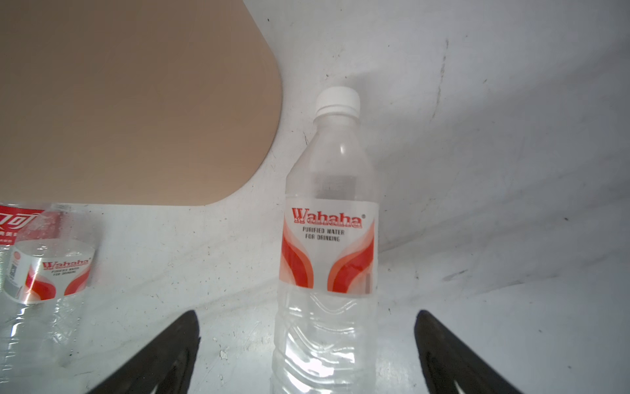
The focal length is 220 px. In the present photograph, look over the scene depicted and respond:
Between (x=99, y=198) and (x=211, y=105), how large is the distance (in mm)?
86

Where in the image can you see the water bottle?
(327,238)

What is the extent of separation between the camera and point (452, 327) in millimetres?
148

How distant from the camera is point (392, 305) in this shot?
0.531 feet

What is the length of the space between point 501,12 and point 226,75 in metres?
0.200

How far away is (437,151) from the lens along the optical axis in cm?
16.3

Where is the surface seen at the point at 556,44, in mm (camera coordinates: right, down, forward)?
(165, -94, 146)

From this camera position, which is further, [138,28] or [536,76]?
[536,76]

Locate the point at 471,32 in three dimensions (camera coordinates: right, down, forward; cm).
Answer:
(12.2, -11.4, 16.4)

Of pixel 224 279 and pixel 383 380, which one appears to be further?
pixel 224 279

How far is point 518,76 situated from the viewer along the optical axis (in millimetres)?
151

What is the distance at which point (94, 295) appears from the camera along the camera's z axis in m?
0.276

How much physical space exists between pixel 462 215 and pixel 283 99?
0.576 ft

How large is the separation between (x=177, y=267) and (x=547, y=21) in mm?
362

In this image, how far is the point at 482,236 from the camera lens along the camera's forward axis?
148 millimetres

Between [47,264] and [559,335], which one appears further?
[47,264]

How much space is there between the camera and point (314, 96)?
20.3 cm

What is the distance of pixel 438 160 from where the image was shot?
16.2 centimetres
